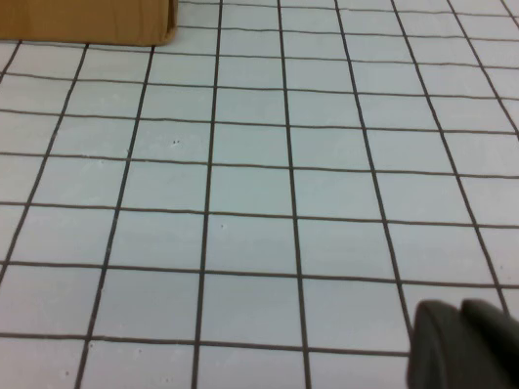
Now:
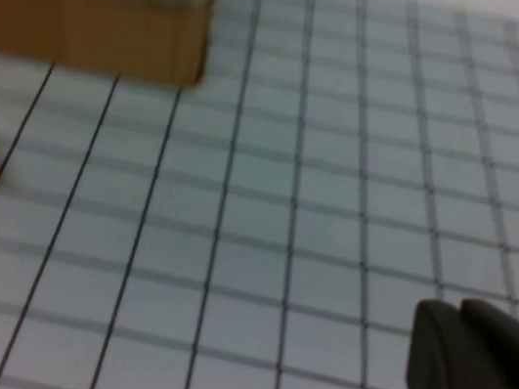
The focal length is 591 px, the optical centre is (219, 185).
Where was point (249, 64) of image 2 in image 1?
[222, 19]
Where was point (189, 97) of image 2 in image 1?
[162, 53]
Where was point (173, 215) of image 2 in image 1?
[161, 152]
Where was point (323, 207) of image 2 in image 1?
[320, 128]
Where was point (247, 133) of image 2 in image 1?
[229, 75]
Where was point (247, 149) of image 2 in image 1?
[231, 88]
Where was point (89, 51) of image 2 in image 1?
[54, 16]
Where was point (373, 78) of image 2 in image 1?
[351, 16]
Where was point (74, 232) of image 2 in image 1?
[56, 178]
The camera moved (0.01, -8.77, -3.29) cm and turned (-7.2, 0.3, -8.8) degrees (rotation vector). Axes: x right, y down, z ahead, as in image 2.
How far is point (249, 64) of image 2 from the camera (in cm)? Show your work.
Match in image 1: (222, 19)
Lens distortion: small
Corrected for the turn = (222, 19) rotated by (7.2, -0.3, 8.8) degrees = (251, -62)
Parallax in y = -62 - 64 = -126 px
Pixels from centre = -62 - 185 = -247 px
Depth = (focal length · move down - pixels from centre · move ahead) / parallax = (591 · (-8.77) - (-247) · (-3.29)) / (-126) = (-5183.07 - 812.63) / (-126) = -5995.7 / (-126) = 47.6 cm
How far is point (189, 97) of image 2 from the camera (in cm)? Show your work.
Match in image 1: (162, 53)
Lens distortion: small
Corrected for the turn = (162, 53) rotated by (7.2, -0.3, 8.8) degrees = (184, -35)
Parallax in y = -35 - 97 = -132 px
Pixels from centre = -35 - 185 = -220 px
Depth = (focal length · move down - pixels from centre · move ahead) / parallax = (591 · (-8.77) - (-220) · (-3.29)) / (-132) = (-5183.07 - 723.8) / (-132) = -5906.87 / (-132) = 44.7 cm
